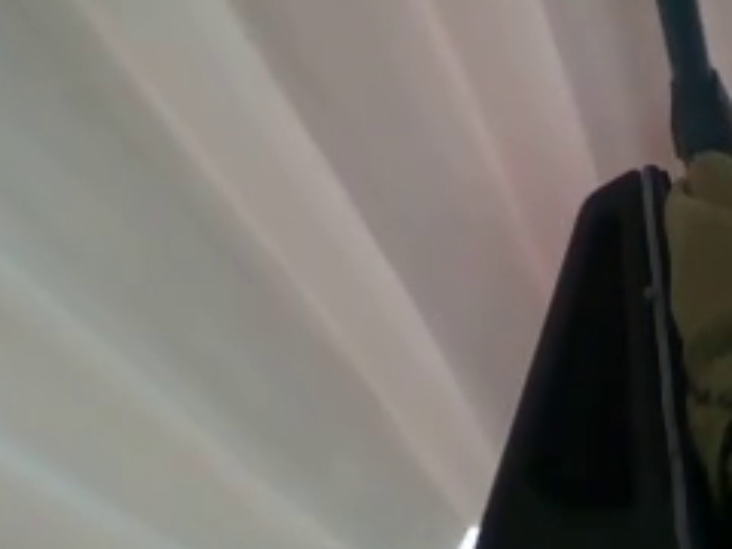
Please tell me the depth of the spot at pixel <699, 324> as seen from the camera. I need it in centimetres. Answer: about 9.7 centimetres
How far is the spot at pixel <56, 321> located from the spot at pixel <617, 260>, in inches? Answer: about 30.0 inches
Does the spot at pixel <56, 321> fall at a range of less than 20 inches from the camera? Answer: no
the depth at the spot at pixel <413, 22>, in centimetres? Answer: about 69.9 centimetres
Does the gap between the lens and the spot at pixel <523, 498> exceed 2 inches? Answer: yes
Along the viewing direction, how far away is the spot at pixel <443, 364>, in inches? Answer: about 35.8 inches
